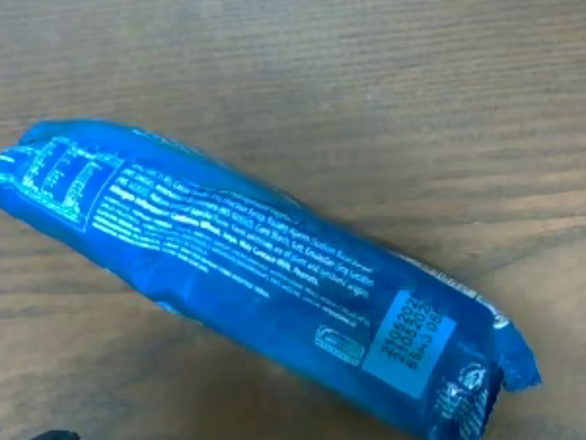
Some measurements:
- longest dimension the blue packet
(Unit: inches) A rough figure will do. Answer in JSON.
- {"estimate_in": 6}
